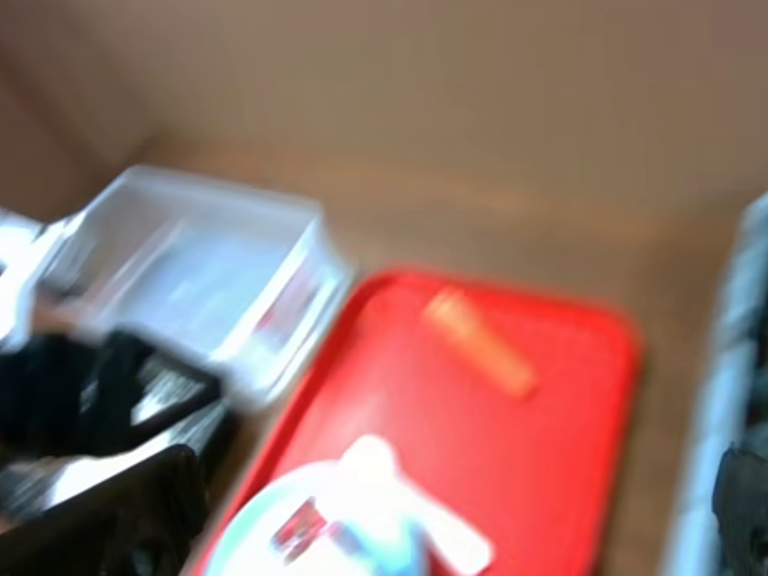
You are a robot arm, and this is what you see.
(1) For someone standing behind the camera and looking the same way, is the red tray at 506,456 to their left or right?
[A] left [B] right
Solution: B
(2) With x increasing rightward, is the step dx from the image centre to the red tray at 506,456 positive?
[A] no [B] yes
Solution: B
